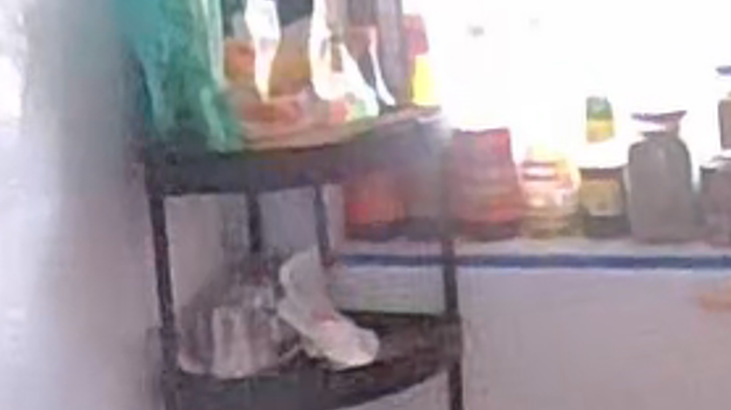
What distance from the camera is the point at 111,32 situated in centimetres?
145.4

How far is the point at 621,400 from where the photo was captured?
1.653 meters

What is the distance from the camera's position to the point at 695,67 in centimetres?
163.7

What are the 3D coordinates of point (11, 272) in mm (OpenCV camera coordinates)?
(-303, 57, 1319)

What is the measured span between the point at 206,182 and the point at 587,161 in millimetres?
446

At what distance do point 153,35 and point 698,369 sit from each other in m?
0.675

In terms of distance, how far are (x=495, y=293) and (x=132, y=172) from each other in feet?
1.416

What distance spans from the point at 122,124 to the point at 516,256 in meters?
0.464

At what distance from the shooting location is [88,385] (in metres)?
1.408

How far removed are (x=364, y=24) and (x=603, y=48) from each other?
27.5cm

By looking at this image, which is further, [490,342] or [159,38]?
[490,342]

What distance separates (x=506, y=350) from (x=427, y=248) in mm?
142

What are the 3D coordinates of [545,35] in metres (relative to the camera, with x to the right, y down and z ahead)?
(0.206, -0.194, 1.729)

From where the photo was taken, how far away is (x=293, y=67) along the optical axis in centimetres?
155.5

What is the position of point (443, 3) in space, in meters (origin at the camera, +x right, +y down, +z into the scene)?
(0.089, -0.231, 1.739)

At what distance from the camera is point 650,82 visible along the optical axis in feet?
5.426

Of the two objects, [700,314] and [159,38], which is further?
[700,314]

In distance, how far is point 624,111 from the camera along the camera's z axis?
1.663 m

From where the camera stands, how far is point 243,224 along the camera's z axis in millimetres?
1732

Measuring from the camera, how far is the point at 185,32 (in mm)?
1443
